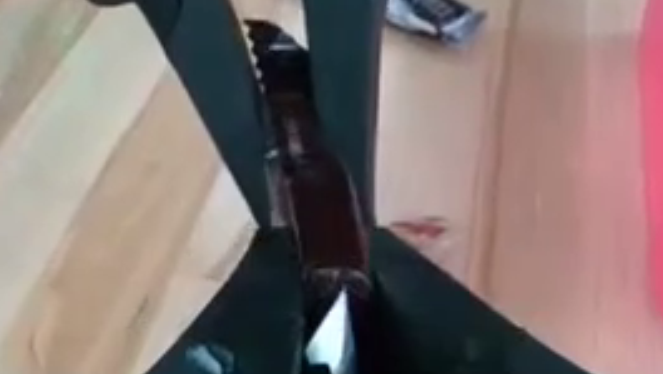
Guess how far the point at column 428, row 322 is from the lens.
=> 3in
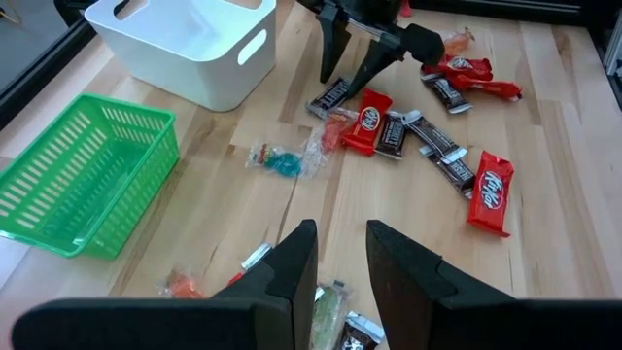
Guess how far the point at column 428, row 208 is from the lens.
=> 12in
